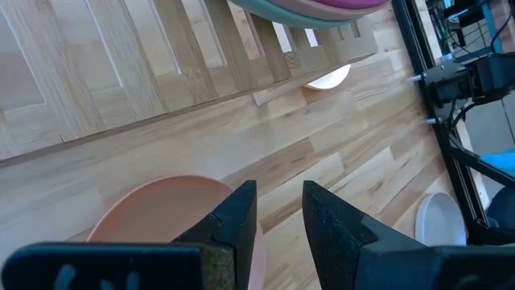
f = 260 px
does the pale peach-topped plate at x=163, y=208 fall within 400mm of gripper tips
yep
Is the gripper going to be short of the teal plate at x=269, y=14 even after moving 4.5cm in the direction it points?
yep
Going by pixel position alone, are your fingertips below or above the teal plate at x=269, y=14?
below
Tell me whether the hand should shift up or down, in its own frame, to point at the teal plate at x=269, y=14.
up
